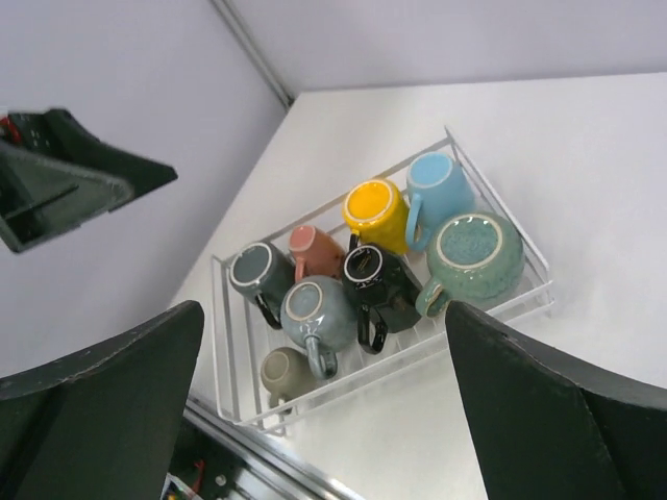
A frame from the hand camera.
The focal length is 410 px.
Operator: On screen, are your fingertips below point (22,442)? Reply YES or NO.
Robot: NO
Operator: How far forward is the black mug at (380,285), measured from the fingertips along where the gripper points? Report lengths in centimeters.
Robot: About 18.4 centimeters
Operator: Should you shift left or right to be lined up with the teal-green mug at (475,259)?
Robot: Right
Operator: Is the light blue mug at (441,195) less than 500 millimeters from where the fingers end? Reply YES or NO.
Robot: YES
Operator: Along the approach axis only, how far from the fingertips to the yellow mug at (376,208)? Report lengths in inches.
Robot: About 12.0 inches
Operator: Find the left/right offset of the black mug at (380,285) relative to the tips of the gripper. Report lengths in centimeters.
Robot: Right 5.7 centimeters
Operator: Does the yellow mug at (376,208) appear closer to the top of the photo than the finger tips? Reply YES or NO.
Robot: YES
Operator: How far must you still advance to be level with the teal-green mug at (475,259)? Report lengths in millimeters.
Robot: About 195 millimeters
